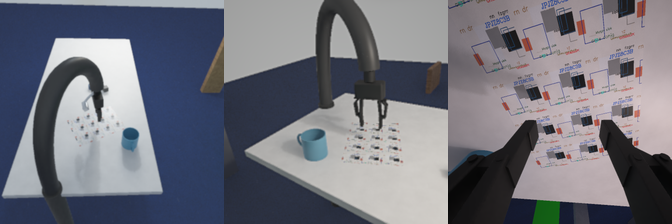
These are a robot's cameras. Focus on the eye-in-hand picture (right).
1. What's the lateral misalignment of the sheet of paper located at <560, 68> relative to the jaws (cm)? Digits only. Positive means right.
-1.1
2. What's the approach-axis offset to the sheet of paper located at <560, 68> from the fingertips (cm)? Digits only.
6.6
